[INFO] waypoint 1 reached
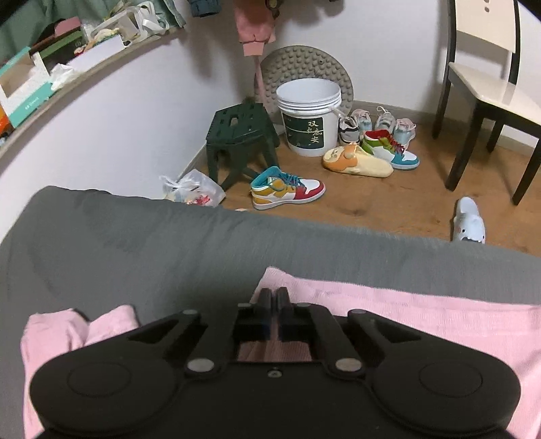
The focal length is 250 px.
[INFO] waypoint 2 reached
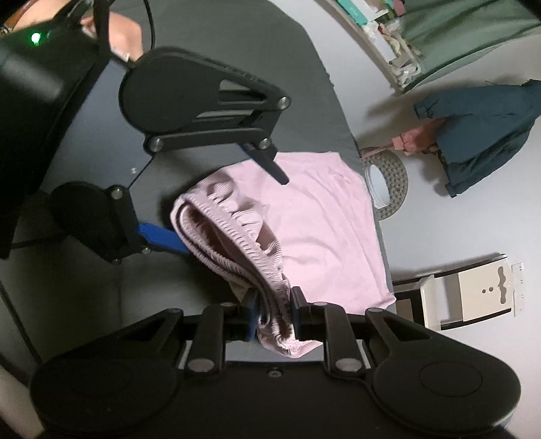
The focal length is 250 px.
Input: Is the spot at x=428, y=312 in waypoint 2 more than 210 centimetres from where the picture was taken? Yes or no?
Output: No
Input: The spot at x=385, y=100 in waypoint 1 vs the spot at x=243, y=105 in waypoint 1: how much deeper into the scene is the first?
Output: 15.2 centimetres
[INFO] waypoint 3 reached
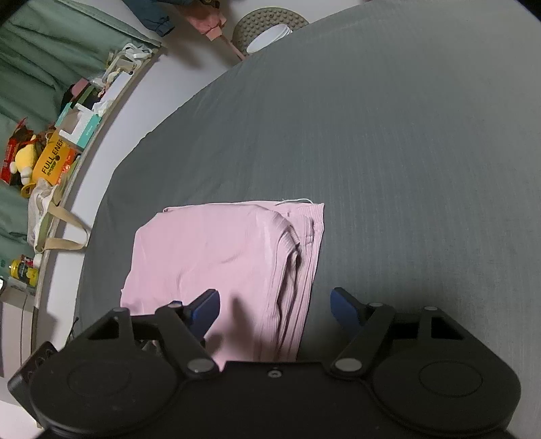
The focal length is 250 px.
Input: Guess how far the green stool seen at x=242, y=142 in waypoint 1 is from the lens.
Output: 75.3 centimetres
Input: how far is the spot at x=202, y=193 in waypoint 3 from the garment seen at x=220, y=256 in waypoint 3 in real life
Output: 14.4 centimetres
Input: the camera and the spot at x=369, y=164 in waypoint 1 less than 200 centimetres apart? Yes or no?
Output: Yes
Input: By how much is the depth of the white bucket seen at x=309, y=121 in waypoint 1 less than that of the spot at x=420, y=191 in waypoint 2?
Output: 58.8 centimetres
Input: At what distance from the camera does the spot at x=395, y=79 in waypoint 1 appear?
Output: 91.6 centimetres
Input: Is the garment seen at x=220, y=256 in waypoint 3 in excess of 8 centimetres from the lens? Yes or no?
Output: Yes
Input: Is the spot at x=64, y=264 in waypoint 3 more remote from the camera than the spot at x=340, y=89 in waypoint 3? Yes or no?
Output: Yes
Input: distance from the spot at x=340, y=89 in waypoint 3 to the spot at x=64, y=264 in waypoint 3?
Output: 90.5 centimetres
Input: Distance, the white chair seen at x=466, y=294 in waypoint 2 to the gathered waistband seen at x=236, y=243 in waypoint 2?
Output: 156.6 centimetres
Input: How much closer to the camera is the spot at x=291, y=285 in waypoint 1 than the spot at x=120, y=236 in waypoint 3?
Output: 31.5 centimetres
